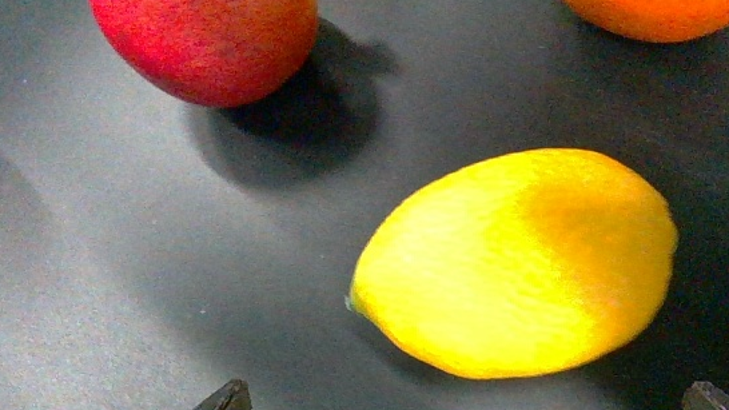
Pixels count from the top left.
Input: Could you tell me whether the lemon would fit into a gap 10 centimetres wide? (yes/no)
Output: Yes
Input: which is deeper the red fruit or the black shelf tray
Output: The black shelf tray
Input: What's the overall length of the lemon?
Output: 8.6 centimetres
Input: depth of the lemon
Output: 12.0 centimetres
